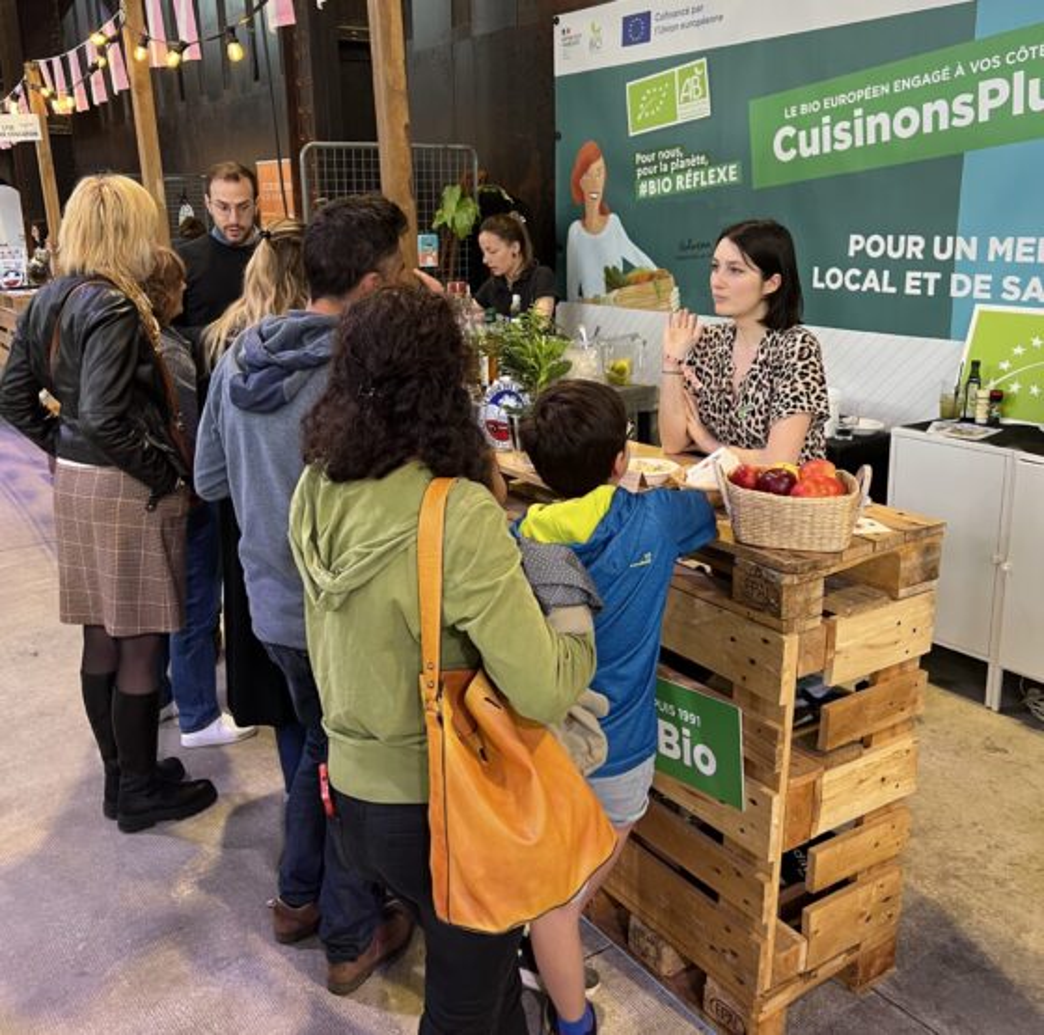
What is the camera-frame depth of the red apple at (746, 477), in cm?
201.2
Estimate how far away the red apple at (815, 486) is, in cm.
192.2
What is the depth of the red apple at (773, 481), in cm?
194.9
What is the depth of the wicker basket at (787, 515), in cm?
191.0
